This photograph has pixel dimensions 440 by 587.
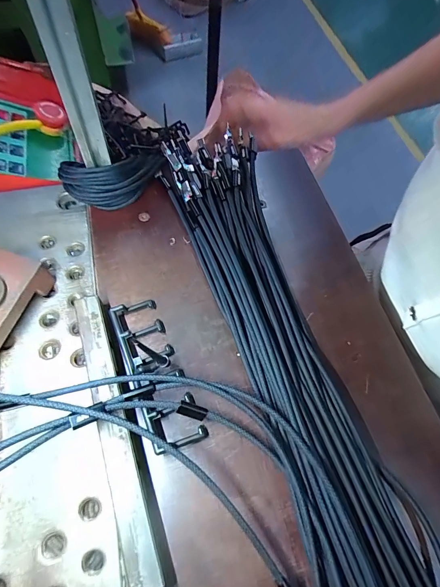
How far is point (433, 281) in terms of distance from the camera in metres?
0.241

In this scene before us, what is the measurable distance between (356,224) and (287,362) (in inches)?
34.41

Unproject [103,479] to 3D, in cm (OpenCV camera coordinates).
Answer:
(-7.3, 11.6, 20.3)

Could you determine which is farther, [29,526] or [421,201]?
[421,201]

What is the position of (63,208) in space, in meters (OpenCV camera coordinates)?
(-0.145, -0.079, 0.300)

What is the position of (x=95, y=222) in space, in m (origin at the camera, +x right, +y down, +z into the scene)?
(-0.112, -0.064, 0.292)

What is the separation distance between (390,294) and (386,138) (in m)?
0.703

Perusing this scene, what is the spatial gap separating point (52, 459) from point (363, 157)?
3.049 ft

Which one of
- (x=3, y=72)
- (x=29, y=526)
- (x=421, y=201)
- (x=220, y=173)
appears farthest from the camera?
(x=3, y=72)

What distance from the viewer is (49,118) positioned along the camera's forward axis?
40.9 centimetres

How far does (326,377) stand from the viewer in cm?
23.4

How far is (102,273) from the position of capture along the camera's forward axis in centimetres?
26.9

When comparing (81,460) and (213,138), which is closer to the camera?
(81,460)

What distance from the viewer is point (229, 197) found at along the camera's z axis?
0.979 feet

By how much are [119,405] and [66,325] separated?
0.087m

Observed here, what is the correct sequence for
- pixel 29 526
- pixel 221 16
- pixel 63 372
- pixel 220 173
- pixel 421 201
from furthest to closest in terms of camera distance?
pixel 221 16, pixel 220 173, pixel 421 201, pixel 63 372, pixel 29 526

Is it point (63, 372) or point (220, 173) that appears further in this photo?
point (220, 173)

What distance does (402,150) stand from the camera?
852 mm

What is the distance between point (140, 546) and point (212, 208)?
0.812 ft

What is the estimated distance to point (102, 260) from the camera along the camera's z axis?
27.5 cm

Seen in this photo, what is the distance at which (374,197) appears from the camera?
3.060 feet

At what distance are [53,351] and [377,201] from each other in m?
0.963

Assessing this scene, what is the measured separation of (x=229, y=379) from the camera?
23.7 centimetres
